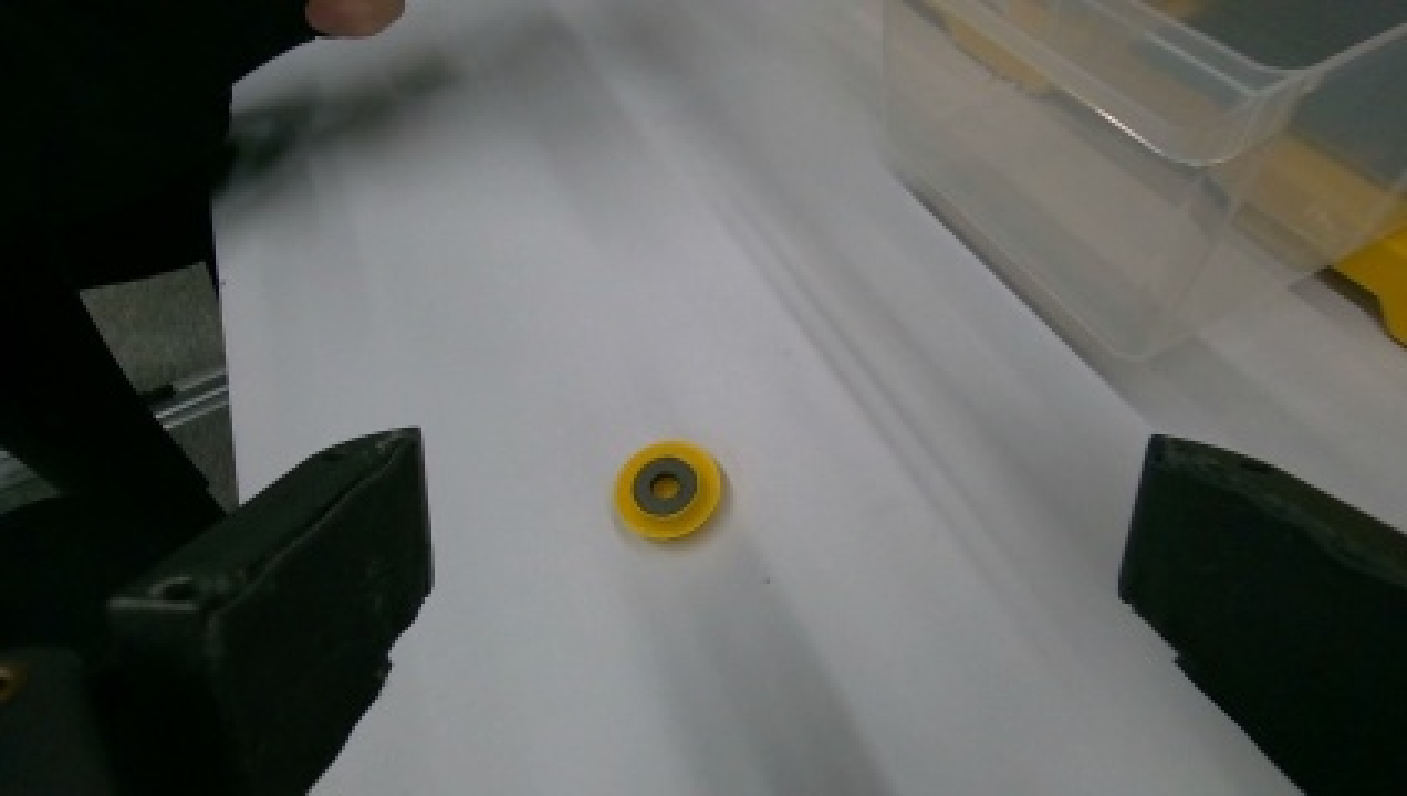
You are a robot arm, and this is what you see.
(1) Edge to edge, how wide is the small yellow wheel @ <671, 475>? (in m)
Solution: Best guess: 0.029 m.
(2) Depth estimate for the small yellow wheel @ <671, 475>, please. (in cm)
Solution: 20.4 cm.
